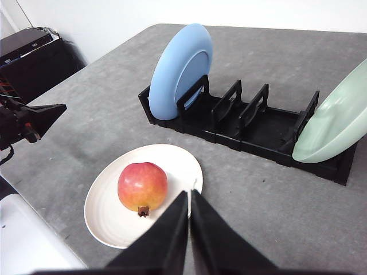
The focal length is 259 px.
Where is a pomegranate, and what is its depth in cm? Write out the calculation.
Location: (142, 187)
Opposite edges: (120, 174), (164, 200)
Span in the image = √((164 − 120)² + (200 − 174)²) = 51 px
Actual span ≈ 7.9 cm
Depth = focal length × actual span ÷ span in the image = 259 × 7.9 ÷ 51 = 40.1 cm
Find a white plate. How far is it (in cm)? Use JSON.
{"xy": [109, 220], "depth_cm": 41.4}
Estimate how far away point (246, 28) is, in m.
0.845
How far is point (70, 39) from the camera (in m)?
1.629
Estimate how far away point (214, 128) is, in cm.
48.4
